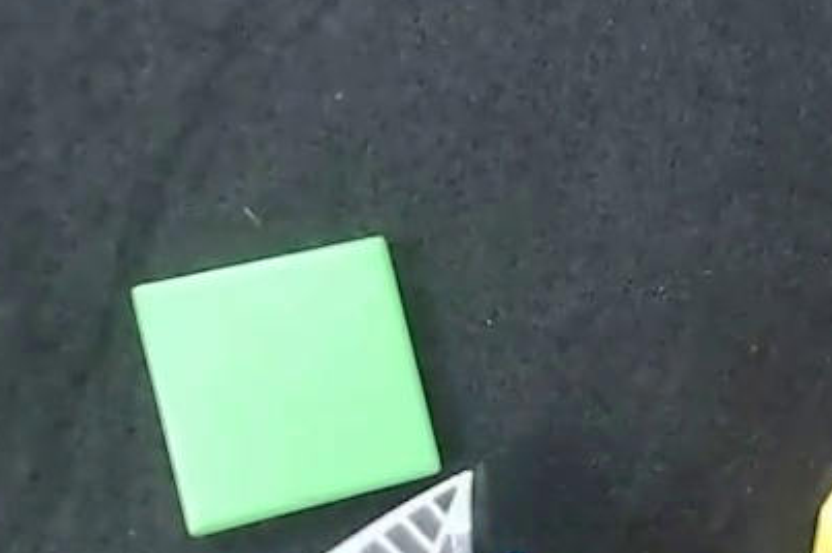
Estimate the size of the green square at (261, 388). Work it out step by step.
Physical span ~ 3.4 cm
Endpoints: (159, 413), (412, 352)
Span in pixels = sqrt((412 - 159)**2 + (413 - 352)**2) = 260 px
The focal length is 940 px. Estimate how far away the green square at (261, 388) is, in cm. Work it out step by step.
Distance = focal length * physical span / span in pixels = 940 * 3.4 / 260 = 12.3 cm
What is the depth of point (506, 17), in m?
0.146
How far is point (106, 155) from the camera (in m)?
0.135
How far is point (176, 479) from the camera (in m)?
0.133
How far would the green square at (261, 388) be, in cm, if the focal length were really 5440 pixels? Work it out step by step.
Distance = focal length * physical span / span in pixels = 5440 * 3.4 / 260 = 71.1 cm
